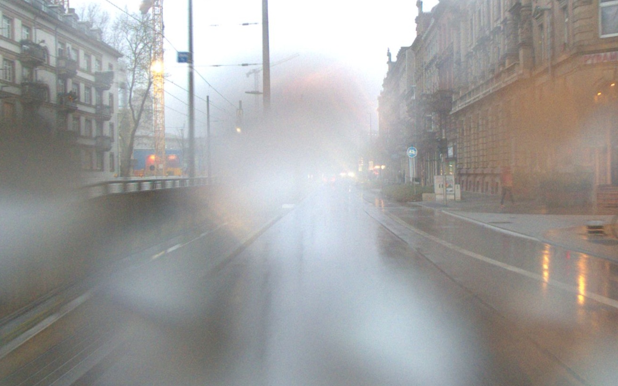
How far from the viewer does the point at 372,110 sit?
46.0 meters

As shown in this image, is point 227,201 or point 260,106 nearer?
point 227,201

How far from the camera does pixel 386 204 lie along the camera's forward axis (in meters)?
46.0

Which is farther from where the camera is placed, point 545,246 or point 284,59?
point 284,59

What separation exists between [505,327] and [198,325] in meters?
3.08

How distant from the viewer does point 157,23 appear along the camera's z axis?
1414 centimetres

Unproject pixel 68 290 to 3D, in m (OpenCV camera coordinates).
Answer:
(-2.24, 0.87, 7.29)

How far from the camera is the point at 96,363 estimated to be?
5.92 meters

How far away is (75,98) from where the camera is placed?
72.5 meters

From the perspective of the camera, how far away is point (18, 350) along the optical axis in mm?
5740

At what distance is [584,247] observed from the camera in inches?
720

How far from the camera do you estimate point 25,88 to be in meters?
62.6

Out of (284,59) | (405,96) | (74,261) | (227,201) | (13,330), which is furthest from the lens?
(405,96)

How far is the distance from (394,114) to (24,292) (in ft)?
134

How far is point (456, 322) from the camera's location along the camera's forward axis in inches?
308

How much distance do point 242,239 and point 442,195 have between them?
29.6 metres

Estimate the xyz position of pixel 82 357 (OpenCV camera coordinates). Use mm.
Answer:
(-1729, 1201, 5979)

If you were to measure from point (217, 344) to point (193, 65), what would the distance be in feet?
27.8

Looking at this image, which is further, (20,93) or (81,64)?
(81,64)

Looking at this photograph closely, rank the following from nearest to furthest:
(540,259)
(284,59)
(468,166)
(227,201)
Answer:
(227,201)
(540,259)
(284,59)
(468,166)

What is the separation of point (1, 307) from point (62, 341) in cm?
86

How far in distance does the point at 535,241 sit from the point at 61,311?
14202 millimetres

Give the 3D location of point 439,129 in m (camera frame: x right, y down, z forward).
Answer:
(7.87, -3.66, 45.45)
